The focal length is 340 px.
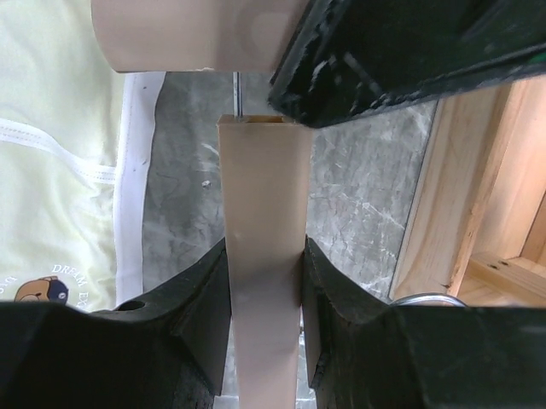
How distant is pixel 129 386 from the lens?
0.182ft

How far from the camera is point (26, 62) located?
0.410 ft

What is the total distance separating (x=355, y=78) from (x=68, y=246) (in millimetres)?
157

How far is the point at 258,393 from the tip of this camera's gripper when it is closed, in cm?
7.3

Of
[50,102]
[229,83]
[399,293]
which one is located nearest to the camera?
[50,102]

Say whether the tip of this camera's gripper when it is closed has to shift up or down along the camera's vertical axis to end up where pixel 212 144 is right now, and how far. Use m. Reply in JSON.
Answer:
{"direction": "up", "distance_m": 0.050}

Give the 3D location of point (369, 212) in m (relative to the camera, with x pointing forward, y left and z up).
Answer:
(0.263, -0.071, -0.008)

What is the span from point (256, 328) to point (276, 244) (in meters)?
0.043

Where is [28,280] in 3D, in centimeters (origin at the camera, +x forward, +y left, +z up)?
(15.6, 11.8, -3.7)

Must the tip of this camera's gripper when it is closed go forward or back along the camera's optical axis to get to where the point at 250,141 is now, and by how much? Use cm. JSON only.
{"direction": "back", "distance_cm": 5.1}

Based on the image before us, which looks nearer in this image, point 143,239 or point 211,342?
point 211,342

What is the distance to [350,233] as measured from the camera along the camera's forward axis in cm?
26.1

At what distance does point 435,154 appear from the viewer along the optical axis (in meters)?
0.261

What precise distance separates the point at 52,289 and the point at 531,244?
478mm

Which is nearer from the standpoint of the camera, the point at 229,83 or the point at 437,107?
the point at 229,83

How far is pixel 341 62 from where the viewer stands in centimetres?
6.2

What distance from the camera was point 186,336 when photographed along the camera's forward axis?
7.4 cm

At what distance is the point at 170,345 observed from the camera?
0.066 m

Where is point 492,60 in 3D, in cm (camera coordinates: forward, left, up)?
(5.8, -3.7, 2.5)

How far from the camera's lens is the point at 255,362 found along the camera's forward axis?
14.7cm

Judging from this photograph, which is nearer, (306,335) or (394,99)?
(394,99)

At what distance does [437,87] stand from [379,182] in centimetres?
20.1

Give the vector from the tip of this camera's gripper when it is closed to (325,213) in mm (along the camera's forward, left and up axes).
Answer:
(92, -38, 11)

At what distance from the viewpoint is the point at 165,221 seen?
0.186 metres

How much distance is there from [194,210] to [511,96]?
211 mm

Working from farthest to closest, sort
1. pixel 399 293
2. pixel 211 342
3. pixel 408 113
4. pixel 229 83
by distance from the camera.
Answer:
pixel 399 293
pixel 408 113
pixel 229 83
pixel 211 342

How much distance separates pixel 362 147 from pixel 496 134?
0.288 feet
